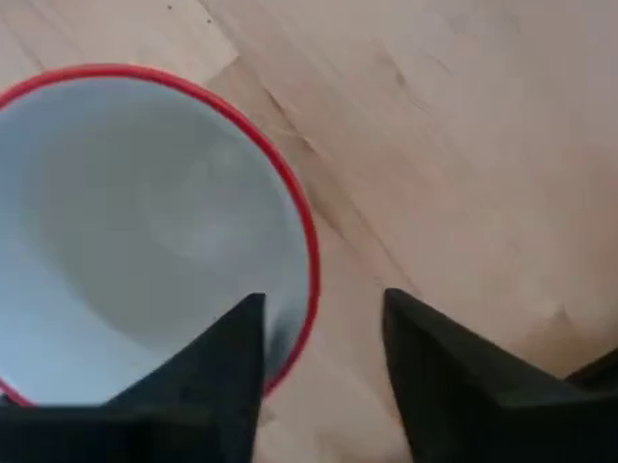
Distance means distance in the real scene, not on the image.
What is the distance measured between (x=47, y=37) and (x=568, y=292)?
23.2cm

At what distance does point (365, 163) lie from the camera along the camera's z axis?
0.176 metres

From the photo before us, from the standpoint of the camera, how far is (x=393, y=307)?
0.095m

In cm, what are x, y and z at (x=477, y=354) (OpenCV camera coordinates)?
(2.6, 1.9, 7.1)

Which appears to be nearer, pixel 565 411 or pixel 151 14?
pixel 565 411

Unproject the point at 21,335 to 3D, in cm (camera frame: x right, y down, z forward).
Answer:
(-6.5, 2.4, 9.6)

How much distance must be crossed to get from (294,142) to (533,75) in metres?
0.091

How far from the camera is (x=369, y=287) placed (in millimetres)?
189

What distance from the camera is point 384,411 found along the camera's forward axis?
0.673 ft

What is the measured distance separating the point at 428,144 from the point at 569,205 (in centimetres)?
6.1

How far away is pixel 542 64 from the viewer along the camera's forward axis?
0.166 m

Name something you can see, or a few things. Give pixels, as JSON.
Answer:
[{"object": "white red-rimmed mug", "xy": [119, 250]}]

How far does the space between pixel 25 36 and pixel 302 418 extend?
200 millimetres

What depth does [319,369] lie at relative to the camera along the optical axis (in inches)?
7.85

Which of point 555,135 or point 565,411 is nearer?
point 565,411

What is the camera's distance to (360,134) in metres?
0.173

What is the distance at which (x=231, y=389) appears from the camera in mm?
62
